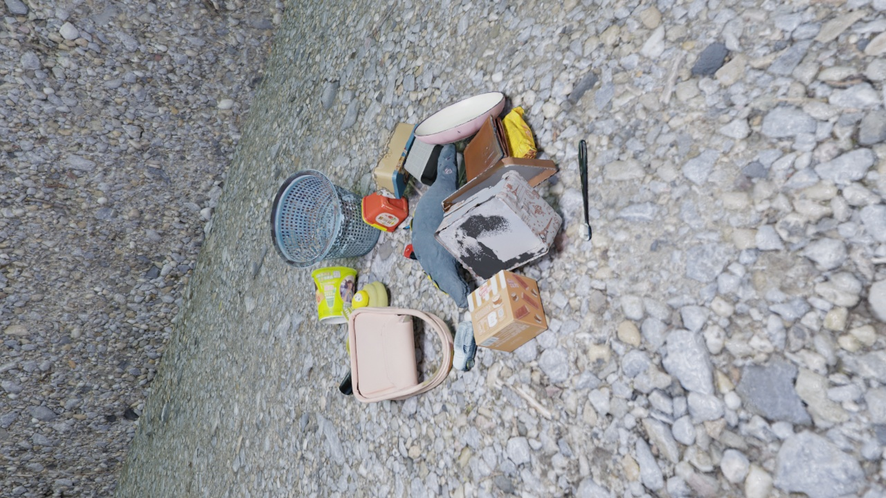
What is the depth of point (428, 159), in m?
1.29
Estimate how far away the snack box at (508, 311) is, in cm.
103.4
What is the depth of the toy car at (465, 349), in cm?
113.7
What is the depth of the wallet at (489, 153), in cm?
117.3
